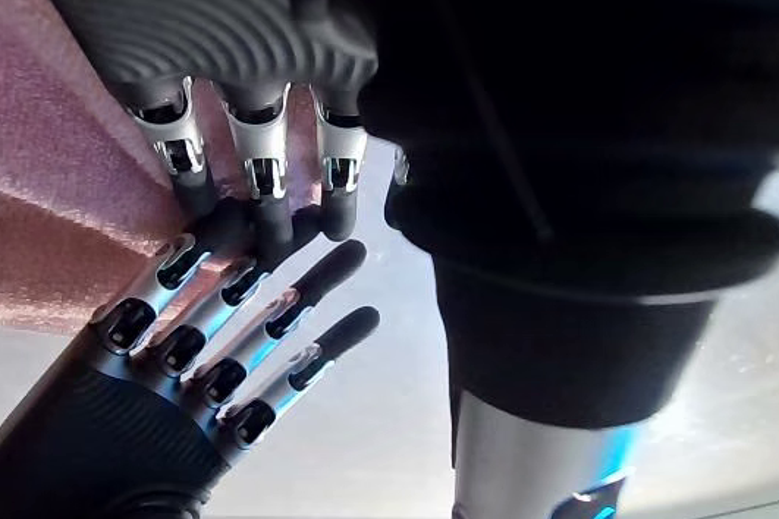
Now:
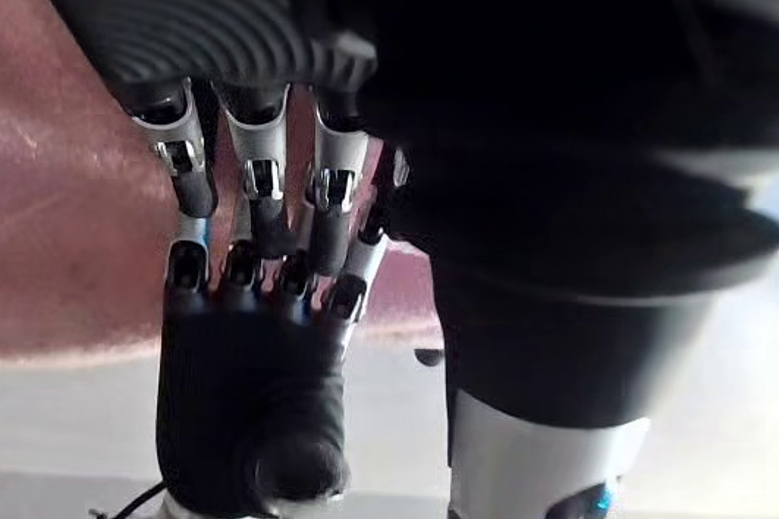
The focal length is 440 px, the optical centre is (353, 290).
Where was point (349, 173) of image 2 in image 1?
moved
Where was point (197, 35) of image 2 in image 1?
on the gripper
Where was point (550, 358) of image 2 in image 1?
on the gripper
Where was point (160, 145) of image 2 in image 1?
on the gripper
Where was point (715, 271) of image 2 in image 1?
on the gripper
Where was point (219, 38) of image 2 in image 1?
on the gripper
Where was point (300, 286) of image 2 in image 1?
moved
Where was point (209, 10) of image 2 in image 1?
on the gripper
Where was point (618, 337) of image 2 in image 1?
on the gripper
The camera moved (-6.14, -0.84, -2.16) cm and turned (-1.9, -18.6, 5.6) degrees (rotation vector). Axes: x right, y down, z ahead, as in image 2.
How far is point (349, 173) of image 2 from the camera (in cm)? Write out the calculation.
In image 1: it moved, so can't triangulate
Depth ≈ 14.8 cm
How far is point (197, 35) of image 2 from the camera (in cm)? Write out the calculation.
In image 1: it moves with the camera, so can't triangulate
Depth ≈ 6.6 cm
